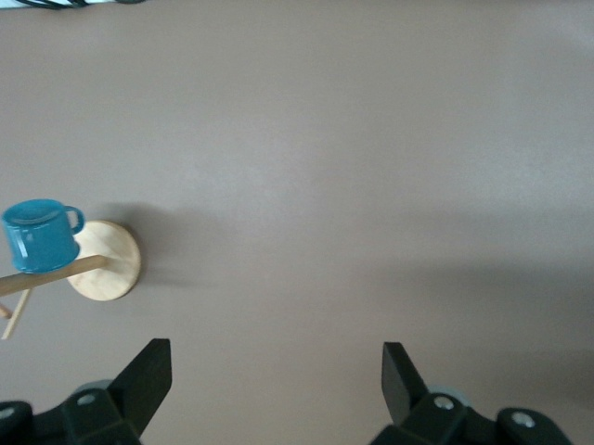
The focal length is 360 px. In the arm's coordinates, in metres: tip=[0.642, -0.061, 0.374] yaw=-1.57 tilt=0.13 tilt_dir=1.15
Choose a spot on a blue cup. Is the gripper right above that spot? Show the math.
Blue cup: pixel (40, 231)
Spot straight below the gripper: (323, 258)
Error right in the image ~ -0.321 m
Error up in the image ~ 0.053 m
Image right, in the arm's axes = (cos(yaw), sin(yaw)) = (cos(-1.57), sin(-1.57)) = (0.001, -1.000)
Image up, in the arm's axes = (-sin(yaw), cos(yaw)) = (1.000, 0.001)
Move = error right * image right + error up * image up = -0.321 * (0.001, -1.000) + 0.053 * (1.000, 0.001) = (0.053, 0.321) m
Target = tip + move = (0.642, -0.061) + (0.053, 0.321) = (0.695, 0.260) m
Length of the move = sqrt(0.053**2 + 0.321**2) = 0.325 m
Lined up (within 0.02 m)? 0.325 >= 0.02, so no
